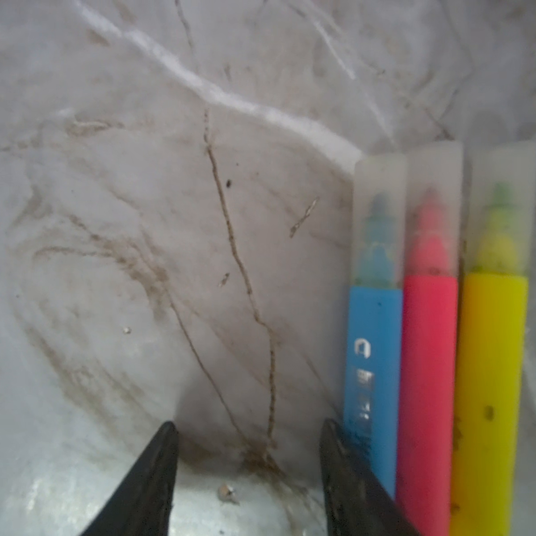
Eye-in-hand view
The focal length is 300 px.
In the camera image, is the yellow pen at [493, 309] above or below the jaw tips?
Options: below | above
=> above
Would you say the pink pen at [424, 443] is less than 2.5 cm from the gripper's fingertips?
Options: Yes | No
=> No
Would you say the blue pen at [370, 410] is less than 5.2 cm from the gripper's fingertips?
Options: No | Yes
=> Yes
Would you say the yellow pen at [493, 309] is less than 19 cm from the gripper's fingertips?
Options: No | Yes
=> Yes
